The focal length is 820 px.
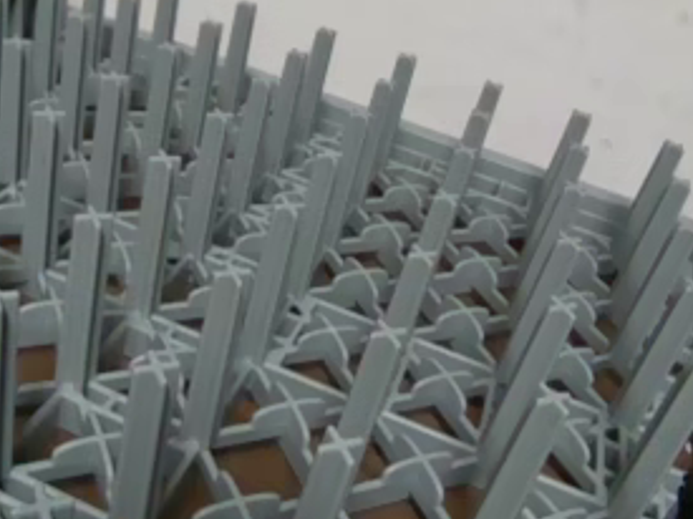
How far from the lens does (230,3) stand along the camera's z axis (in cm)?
61.7

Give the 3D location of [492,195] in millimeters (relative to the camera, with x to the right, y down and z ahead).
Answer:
(95, -43, 548)

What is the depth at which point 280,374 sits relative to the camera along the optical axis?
1.131 feet

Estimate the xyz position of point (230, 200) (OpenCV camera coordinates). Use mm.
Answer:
(-63, -32, 437)

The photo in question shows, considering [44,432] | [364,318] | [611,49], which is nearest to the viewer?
[44,432]

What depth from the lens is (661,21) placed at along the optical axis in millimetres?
546

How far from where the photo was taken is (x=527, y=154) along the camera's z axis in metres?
0.606

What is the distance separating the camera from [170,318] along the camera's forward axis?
35.4cm

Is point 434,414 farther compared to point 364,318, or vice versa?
point 364,318

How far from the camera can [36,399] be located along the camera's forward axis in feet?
0.988

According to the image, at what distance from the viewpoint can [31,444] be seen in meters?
0.285

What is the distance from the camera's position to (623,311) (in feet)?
1.459

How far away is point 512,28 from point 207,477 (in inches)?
15.81

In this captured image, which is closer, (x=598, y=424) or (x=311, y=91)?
(x=598, y=424)

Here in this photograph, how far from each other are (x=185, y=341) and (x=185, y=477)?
75mm

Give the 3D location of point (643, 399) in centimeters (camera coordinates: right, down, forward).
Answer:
(12.6, 5.9, 36.2)

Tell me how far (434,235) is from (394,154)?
0.147 m

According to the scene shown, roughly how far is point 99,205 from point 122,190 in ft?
0.116

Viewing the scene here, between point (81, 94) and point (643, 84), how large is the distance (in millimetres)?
371

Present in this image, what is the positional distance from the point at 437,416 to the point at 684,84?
13.05 inches

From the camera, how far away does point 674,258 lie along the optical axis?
1.325ft

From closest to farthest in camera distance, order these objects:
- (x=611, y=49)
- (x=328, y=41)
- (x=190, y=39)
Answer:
(x=328, y=41) < (x=611, y=49) < (x=190, y=39)

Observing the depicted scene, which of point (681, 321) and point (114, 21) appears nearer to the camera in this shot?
point (681, 321)
